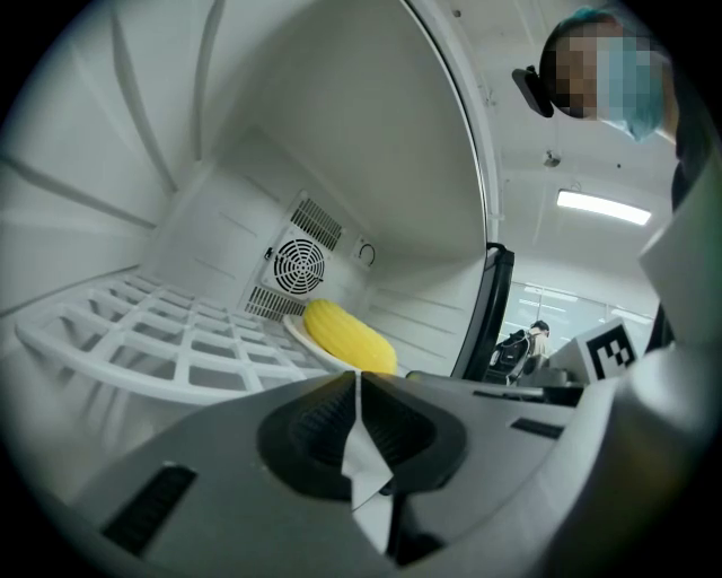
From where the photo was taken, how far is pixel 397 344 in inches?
11.51

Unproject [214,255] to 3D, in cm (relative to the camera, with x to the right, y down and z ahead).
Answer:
(-17.0, -3.9, 15.8)

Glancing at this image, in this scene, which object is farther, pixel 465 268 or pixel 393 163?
pixel 465 268

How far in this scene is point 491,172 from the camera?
1.29 m

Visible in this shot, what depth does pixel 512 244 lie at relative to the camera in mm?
2299

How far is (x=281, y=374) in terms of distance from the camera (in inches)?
3.89

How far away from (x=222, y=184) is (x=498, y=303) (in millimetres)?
423

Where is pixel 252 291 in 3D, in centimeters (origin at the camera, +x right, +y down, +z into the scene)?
(-14.4, 0.3, 20.0)

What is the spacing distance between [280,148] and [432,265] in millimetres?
313

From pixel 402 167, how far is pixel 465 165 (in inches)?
2.76

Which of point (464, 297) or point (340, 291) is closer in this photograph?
point (464, 297)

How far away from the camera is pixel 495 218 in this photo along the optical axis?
178.5 cm

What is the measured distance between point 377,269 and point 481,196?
24.1 centimetres

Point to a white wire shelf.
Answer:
[134, 326]

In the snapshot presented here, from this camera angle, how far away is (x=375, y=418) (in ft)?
0.30

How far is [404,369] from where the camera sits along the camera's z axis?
266mm

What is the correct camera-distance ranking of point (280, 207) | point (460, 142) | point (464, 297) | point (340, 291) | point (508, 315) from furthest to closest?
1. point (508, 315)
2. point (340, 291)
3. point (464, 297)
4. point (280, 207)
5. point (460, 142)

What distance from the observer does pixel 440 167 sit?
0.15m
